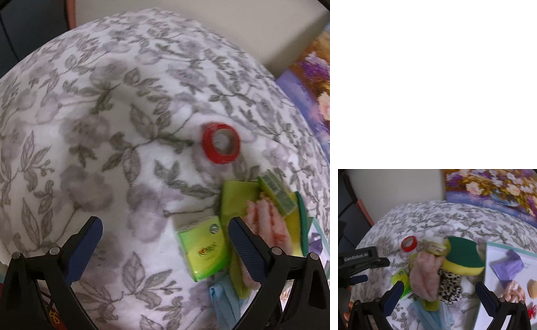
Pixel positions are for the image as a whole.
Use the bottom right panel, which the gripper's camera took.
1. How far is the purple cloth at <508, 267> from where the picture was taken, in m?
0.141 meters.
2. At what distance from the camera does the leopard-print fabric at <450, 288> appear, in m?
0.130 meters.
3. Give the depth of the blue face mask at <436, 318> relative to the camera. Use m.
0.120 meters.
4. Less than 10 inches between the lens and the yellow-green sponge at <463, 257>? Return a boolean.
True
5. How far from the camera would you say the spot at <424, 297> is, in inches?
5.1 inches.
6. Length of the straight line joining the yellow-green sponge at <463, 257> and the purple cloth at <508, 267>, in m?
0.117 meters.
